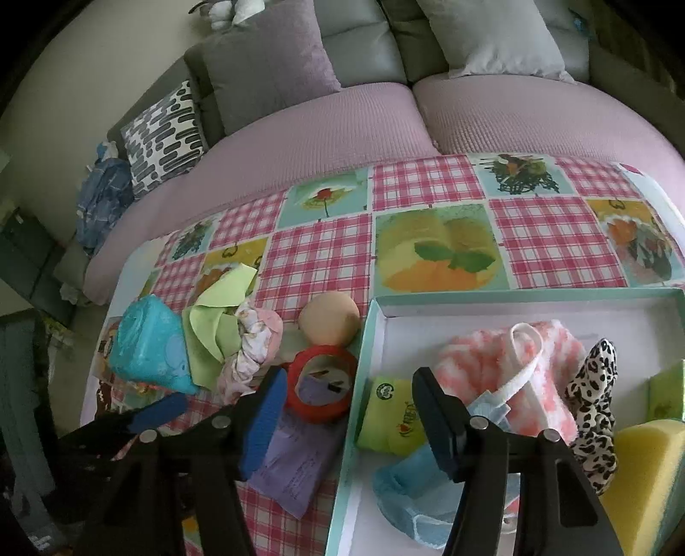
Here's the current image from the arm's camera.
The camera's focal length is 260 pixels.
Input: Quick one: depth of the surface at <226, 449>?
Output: 6.5 cm.
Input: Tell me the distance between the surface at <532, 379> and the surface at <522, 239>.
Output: 15.3 cm.
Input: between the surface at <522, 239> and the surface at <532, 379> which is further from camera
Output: The surface at <522, 239>.
